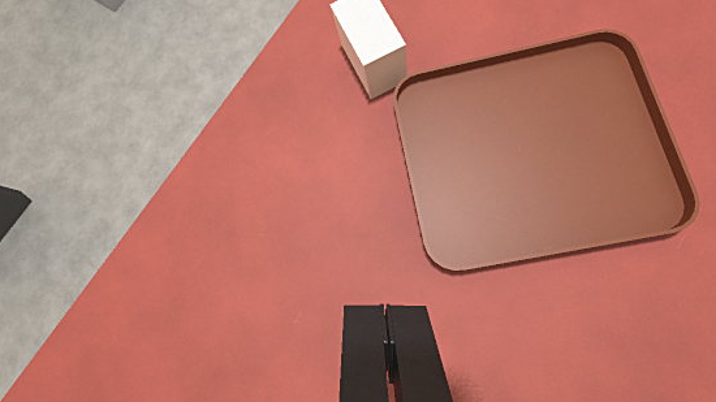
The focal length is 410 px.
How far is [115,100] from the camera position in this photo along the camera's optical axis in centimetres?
136.0

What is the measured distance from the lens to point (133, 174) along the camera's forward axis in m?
1.29

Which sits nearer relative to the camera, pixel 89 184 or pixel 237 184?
pixel 237 184

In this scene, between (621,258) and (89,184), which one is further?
(89,184)

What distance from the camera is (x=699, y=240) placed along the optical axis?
23.7 cm

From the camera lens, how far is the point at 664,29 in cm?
26.7

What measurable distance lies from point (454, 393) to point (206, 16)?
4.867 ft

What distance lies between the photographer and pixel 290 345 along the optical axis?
25.3 cm

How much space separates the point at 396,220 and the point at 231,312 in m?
0.12

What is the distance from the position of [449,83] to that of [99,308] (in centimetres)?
27.8

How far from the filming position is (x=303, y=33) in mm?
302

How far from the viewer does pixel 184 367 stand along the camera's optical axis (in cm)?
25.9

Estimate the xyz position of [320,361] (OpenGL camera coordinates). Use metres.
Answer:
(-0.022, -0.096, -0.249)

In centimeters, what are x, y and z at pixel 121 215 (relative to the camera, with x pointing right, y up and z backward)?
(-72.8, -4.3, -126.0)

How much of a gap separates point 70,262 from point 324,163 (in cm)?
131.0

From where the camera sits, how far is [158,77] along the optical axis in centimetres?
135.8
